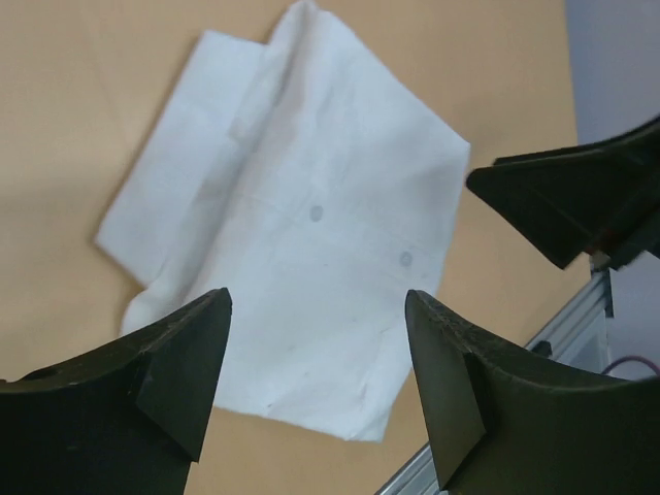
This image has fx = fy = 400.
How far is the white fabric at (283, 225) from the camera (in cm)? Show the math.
Actual span ≈ 28.2 cm
Edge pixels: (217, 391), (359, 40)
Span in the image = √((359 - 217)² + (391 - 40)²) = 379 px
Distance from the camera = focal length · actual span / span in the image = 400 · 28.2 / 379 = 29.8 cm
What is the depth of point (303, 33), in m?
0.286
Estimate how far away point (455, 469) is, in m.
0.093
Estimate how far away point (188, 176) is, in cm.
23.8
